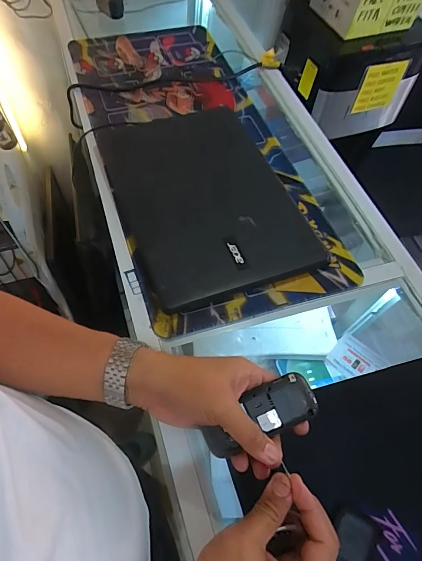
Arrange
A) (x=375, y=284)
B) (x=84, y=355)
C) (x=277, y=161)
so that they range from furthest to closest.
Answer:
(x=277, y=161) > (x=375, y=284) > (x=84, y=355)

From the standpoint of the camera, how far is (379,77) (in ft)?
3.247

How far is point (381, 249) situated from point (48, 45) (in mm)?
965

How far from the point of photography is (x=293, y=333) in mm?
664

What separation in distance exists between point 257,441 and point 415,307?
1.169 feet

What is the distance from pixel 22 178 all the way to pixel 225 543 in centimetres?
120.2

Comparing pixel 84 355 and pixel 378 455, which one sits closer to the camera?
pixel 84 355

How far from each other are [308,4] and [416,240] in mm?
1092

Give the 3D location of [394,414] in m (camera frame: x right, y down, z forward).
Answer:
(0.211, 0.159, 0.437)

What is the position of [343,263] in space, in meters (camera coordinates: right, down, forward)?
(0.185, -0.021, 0.544)

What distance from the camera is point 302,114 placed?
2.519ft

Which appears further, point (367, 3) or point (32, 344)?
point (367, 3)

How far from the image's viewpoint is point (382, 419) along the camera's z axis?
435mm

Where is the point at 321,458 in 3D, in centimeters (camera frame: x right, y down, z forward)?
(11.9, 19.8, 40.2)

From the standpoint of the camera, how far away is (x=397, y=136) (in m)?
1.708

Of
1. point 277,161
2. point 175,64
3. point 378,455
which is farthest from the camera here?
point 175,64

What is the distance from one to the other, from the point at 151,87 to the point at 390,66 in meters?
0.639

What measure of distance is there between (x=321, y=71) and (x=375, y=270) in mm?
670

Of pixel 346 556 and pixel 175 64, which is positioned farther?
pixel 175 64

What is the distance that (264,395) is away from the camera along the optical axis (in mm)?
334

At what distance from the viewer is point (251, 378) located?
334mm

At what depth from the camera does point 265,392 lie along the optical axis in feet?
1.100

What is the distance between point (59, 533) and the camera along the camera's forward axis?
0.774ft
